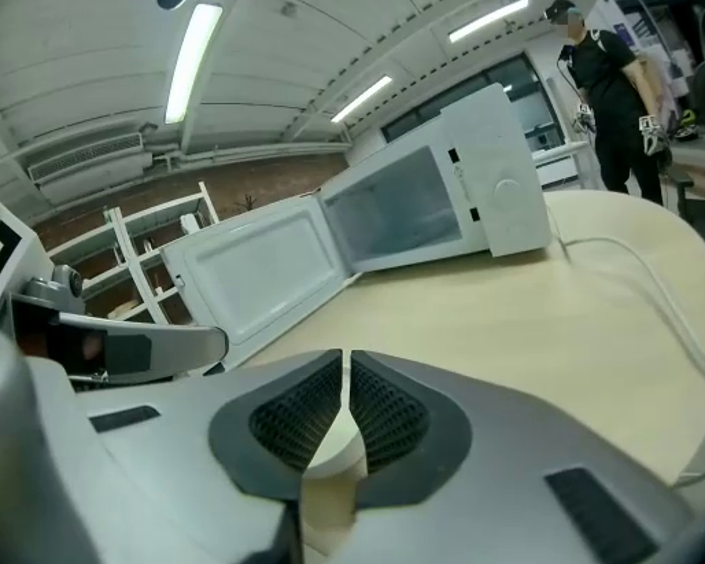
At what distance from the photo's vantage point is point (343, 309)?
422mm

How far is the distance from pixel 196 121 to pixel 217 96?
0.47 m

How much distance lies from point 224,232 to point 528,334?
18.40 inches

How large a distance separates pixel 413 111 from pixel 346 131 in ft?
5.18

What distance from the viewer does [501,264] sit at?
0.973 ft

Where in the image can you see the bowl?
(333,450)

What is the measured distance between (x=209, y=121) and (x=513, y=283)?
3.36 metres

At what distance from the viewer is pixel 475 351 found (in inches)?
7.58

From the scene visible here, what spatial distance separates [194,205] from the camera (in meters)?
1.99

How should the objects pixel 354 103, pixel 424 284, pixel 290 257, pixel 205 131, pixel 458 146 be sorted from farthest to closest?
pixel 354 103
pixel 205 131
pixel 290 257
pixel 424 284
pixel 458 146

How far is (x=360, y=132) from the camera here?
404.6cm

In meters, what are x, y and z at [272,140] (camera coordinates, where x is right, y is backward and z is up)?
(-1.538, -3.205, 2.656)

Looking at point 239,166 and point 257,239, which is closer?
point 257,239

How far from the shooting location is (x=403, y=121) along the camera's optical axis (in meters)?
3.58

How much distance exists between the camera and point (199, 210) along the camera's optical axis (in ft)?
7.45

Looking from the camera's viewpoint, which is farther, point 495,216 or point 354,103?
point 354,103

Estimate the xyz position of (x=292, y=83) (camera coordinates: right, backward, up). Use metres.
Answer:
(-0.775, -1.885, 2.560)

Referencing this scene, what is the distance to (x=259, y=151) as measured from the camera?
2675 mm
